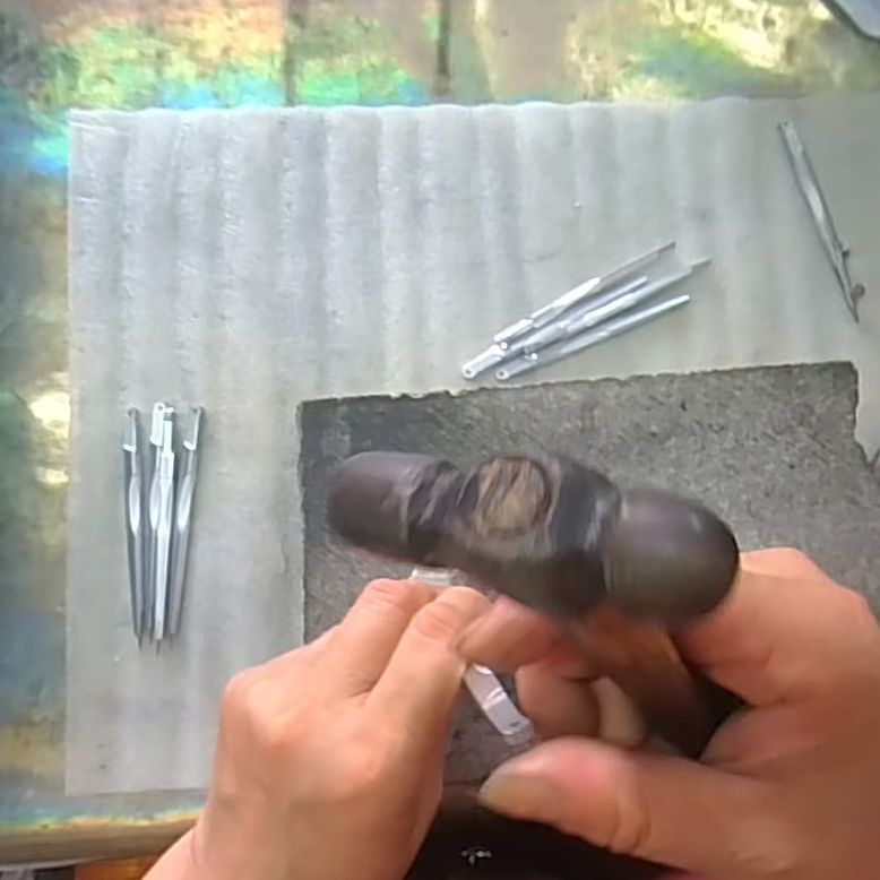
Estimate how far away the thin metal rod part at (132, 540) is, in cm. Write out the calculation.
Opposite edges: (131, 408), (140, 643)
Real size across the line of sight: about 10.7 cm
Size in pixels = sqrt((140 - 131)^2 + (643 - 408)^2) = 235 px
Focal length: about 740 px
Depth = focal length * real size / size in pixels = 740 * 10.7 / 235 = 33.7 cm
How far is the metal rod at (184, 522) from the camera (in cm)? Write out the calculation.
Opposite edges: (196, 406), (169, 637)
Real size across the line of sight: about 10.7 cm
Size in pixels = sqrt((196 - 169)^2 + (637 - 406)^2) = 233 px
Depth = focal length * real size / size in pixels = 740 * 10.7 / 233 = 34.0 cm
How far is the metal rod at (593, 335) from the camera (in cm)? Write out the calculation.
Opposite edges: (495, 378), (691, 296)
Real size across the line of sight: about 10.2 cm
Size in pixels = sqrt((691 - 495)^2 + (378 - 296)^2) = 212 px
Depth = focal length * real size / size in pixels = 740 * 10.2 / 212 = 35.6 cm
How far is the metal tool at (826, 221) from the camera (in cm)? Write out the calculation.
Opposite edges: (779, 123), (858, 317)
Real size across the line of sight: about 10.6 cm
Size in pixels = sqrt((858 - 779)^2 + (317 - 123)^2) = 209 px
Depth = focal length * real size / size in pixels = 740 * 10.6 / 209 = 37.5 cm
